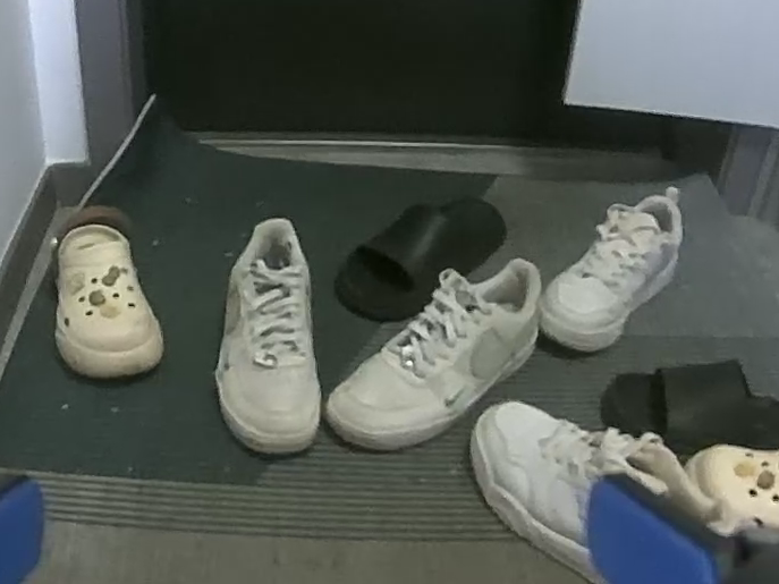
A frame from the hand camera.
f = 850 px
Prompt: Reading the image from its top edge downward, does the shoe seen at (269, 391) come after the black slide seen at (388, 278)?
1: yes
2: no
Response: 1: yes

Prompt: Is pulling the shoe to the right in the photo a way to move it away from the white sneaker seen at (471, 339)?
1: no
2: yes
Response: 1: no

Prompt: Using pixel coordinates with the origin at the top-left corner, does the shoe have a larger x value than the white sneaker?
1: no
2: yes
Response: 1: no

